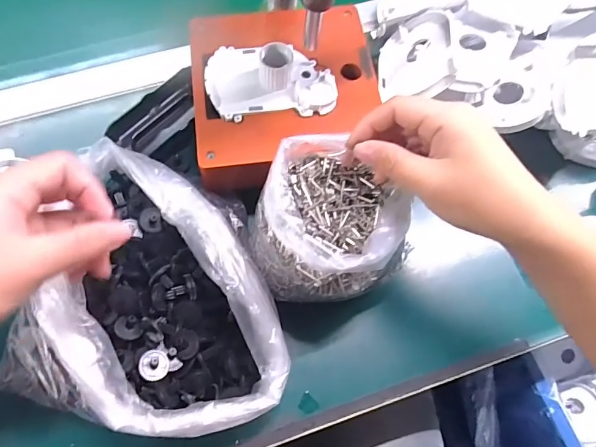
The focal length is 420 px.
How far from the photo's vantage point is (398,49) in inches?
15.01

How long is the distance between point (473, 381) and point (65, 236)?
508mm

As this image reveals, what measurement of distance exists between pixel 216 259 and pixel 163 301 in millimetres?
56

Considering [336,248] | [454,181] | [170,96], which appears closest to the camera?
[454,181]

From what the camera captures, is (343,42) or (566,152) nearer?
(343,42)

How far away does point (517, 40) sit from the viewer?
37.8 cm

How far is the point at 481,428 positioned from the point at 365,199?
363 millimetres

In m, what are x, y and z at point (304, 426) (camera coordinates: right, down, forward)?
(0.004, 0.153, 0.321)

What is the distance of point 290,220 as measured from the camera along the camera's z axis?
0.867 feet

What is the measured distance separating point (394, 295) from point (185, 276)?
202mm

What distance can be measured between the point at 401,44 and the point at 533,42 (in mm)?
109

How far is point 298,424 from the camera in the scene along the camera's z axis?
320mm

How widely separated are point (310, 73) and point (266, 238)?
155 mm

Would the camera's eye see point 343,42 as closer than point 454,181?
No

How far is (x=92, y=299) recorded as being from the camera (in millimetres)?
291

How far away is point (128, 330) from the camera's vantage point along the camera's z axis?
0.963 ft

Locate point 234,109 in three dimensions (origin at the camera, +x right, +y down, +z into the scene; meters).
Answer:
(-0.050, -0.090, 0.333)

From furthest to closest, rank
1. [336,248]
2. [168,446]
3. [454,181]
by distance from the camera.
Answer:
[168,446] → [336,248] → [454,181]

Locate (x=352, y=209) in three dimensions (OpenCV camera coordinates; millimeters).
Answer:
(37, -10, 294)

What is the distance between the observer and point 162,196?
0.989ft

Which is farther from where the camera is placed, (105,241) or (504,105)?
(504,105)

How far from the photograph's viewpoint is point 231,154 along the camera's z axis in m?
0.328

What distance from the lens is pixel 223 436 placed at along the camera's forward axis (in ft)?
1.027
